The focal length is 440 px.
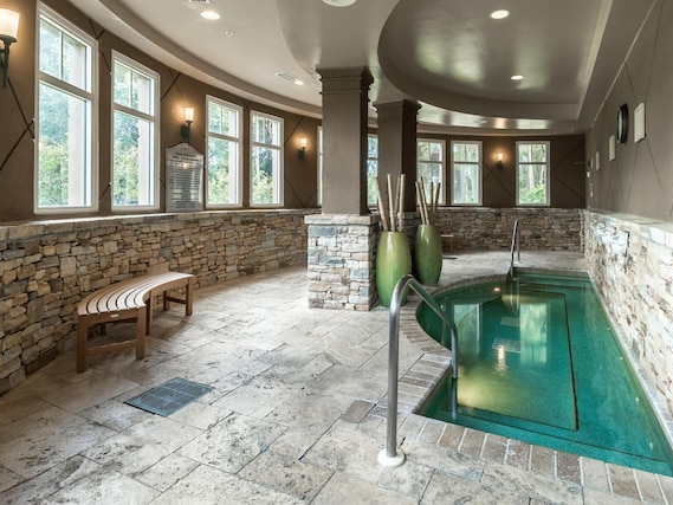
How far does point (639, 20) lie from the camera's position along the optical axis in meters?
3.68

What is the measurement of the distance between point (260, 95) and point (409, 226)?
10.8 feet

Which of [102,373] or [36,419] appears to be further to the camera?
[102,373]

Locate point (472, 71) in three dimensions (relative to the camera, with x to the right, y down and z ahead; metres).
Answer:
(1.98, -2.63, 6.30)

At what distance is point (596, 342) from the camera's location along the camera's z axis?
4095mm

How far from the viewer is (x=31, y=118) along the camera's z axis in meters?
3.82

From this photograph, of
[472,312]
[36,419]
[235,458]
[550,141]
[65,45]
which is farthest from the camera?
[550,141]

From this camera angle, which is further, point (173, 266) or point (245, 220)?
point (245, 220)

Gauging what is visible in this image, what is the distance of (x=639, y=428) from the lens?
8.25 feet

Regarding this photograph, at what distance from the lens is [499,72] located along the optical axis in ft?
20.9

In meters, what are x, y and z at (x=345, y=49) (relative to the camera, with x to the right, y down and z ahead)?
(0.10, -1.99, 4.29)

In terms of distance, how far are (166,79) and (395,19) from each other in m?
3.11

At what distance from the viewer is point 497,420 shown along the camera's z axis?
2609 mm

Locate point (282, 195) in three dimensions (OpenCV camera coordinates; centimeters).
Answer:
(-102, -107, 829)

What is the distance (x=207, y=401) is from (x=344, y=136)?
11.0ft

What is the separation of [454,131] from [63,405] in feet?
32.2

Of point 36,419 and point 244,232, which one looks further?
point 244,232

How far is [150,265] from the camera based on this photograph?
5180mm

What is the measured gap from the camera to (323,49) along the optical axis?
4295 mm

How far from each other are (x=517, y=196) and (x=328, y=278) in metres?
7.77

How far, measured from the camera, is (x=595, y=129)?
306 inches

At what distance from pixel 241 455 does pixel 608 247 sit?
15.5ft

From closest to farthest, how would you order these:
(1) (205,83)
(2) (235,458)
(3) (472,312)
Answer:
(2) (235,458), (3) (472,312), (1) (205,83)
